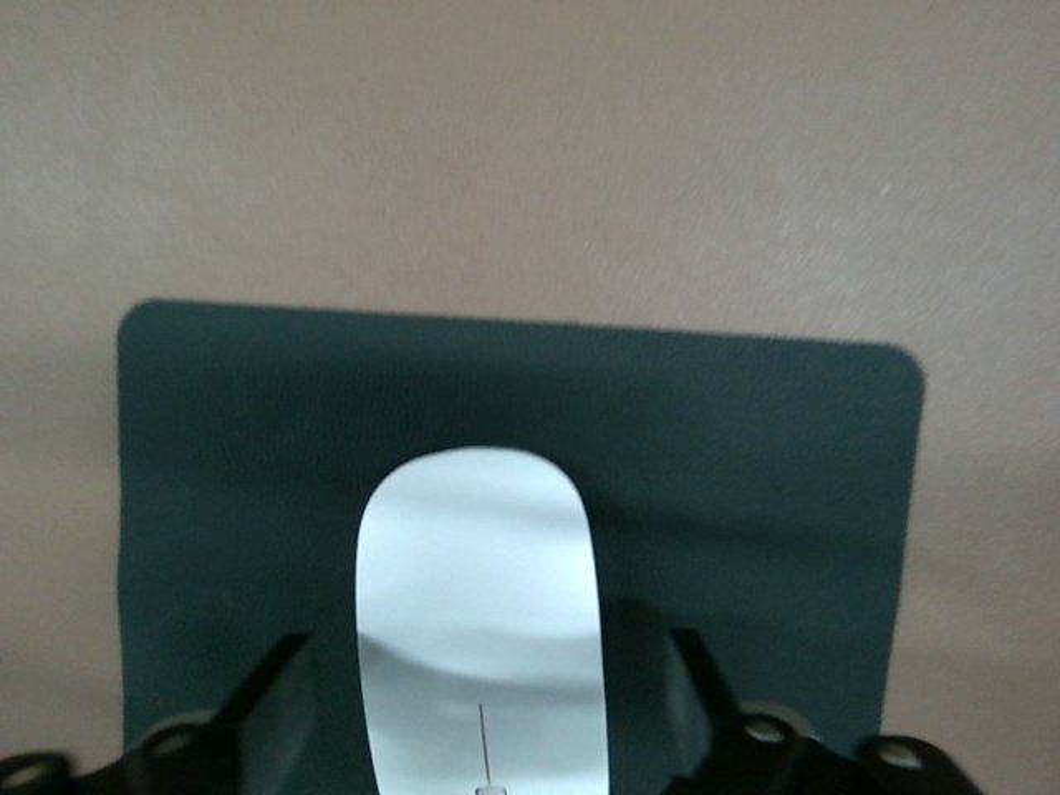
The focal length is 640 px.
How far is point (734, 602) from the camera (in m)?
0.163
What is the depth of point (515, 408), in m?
0.160
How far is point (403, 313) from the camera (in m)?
0.158
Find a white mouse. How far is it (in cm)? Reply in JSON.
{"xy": [481, 615], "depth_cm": 16.0}
